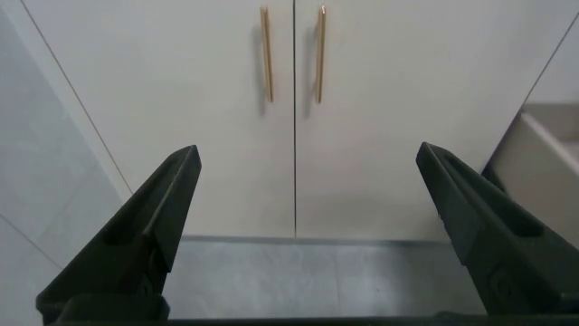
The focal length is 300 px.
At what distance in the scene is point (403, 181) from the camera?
2.309 ft

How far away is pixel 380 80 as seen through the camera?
0.526m

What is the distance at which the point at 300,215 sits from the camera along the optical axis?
0.814 m

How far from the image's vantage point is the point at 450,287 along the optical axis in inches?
34.98

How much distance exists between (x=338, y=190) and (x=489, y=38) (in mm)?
425

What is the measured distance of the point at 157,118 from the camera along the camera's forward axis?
60.1cm

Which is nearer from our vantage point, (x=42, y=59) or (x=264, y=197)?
(x=42, y=59)

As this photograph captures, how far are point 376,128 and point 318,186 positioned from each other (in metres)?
0.209

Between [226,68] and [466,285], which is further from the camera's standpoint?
[466,285]

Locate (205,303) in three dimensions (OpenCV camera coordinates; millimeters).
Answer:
(-247, 414, 886)

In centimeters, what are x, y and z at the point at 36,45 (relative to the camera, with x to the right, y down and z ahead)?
(-43.0, -20.5, 50.4)

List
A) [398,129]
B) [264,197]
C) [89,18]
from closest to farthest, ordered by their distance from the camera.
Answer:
[89,18] → [398,129] → [264,197]

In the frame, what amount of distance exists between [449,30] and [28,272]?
2.713 feet

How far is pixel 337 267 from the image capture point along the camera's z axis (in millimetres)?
957

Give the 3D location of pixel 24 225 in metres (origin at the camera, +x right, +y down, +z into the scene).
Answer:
(-0.465, 0.104, 0.519)

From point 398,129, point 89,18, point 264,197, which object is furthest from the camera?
point 264,197

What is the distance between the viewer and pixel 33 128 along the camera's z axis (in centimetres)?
52.4

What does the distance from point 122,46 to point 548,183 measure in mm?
767

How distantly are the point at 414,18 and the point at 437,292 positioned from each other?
2.567 ft

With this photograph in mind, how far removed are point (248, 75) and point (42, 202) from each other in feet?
1.482

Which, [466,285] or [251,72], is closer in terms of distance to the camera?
[251,72]

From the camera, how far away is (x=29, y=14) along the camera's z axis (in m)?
0.470

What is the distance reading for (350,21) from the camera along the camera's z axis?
45.8cm
